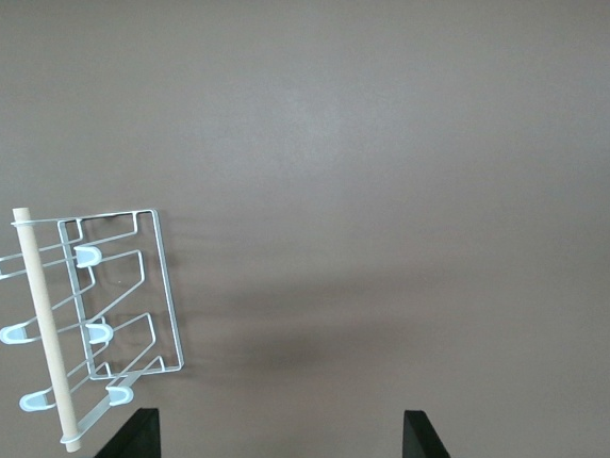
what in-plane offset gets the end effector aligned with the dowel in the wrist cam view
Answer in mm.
The offset is 258 millimeters to the left and 86 millimeters up.
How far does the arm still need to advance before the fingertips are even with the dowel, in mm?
Close to 224 millimeters.
